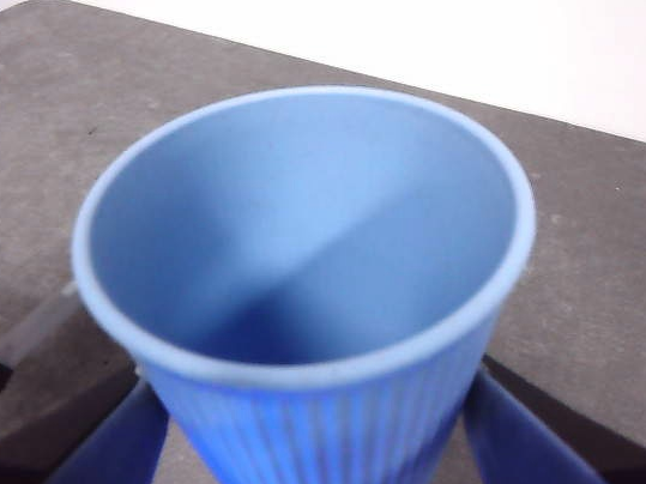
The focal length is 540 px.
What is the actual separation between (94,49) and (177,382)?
804 mm

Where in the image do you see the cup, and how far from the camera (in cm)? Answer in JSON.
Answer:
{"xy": [308, 315], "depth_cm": 14.8}

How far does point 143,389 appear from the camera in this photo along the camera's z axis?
106mm

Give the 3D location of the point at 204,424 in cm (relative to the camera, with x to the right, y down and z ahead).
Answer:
(-1.7, 2.7, 7.9)

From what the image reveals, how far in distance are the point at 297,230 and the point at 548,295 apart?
1.341ft

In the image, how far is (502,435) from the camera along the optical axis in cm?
10.6

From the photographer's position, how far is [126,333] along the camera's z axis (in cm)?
6.9

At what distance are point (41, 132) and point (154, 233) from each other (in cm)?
59.6

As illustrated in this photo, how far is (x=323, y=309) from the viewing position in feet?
0.48

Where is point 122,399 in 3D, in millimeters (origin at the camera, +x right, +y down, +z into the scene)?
(-37, 29, 99)

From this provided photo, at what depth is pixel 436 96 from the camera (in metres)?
0.71

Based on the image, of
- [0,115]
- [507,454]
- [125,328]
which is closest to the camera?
[125,328]

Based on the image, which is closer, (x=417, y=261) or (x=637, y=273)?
(x=417, y=261)

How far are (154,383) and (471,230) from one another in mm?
62

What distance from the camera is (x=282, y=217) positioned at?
13.0 cm

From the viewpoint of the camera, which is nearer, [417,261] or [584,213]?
[417,261]

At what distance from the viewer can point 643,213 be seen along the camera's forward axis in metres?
0.56

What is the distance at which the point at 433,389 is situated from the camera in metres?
0.07
